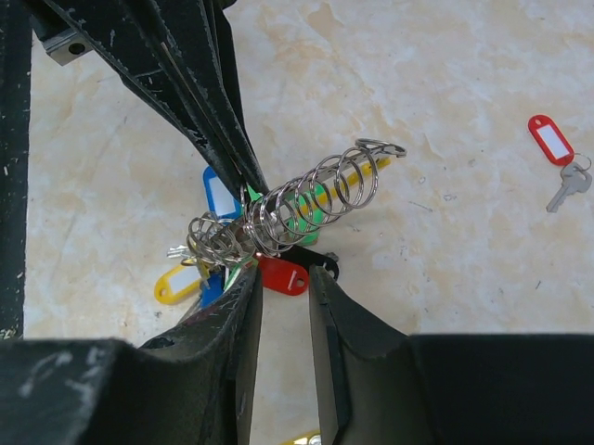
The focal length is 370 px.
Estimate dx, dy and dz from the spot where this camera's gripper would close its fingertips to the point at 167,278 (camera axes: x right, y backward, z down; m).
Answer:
(-0.084, -0.096, 0.016)

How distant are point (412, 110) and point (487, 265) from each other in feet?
0.451

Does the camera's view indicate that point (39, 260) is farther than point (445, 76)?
No

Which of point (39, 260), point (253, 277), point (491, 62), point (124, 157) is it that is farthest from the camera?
point (491, 62)

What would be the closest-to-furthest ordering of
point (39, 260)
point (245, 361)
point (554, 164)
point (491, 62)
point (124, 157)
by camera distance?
1. point (245, 361)
2. point (39, 260)
3. point (124, 157)
4. point (554, 164)
5. point (491, 62)

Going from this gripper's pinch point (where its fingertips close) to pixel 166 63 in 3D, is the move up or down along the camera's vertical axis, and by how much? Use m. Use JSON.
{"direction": "up", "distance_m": 0.067}

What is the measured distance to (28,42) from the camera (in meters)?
0.299

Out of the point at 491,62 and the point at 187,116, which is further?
the point at 491,62

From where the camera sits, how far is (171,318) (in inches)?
9.53

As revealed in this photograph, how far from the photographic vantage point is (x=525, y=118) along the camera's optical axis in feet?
1.013

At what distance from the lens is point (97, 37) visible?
3.79 inches

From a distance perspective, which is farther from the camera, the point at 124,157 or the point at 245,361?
the point at 124,157

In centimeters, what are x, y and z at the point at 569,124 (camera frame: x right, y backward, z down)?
(23.6, -31.1, -8.7)

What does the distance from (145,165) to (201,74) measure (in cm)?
18.3

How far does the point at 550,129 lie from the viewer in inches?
11.95

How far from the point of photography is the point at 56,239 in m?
0.250

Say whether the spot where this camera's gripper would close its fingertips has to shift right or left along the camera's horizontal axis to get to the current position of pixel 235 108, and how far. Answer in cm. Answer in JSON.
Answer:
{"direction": "left", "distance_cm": 2.1}

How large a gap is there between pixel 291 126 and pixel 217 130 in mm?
178

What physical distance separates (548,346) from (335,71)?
307mm

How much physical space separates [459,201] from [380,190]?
0.209 feet

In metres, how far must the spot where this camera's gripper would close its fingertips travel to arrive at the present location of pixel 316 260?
0.105

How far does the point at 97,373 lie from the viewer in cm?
3.2

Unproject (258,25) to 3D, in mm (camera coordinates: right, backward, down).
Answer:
(-33, -313, -174)

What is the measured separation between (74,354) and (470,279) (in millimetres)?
277

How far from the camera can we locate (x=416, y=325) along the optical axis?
0.254 metres

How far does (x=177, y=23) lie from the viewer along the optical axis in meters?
0.100

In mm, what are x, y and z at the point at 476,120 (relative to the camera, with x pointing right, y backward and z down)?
(151, -304, -89)
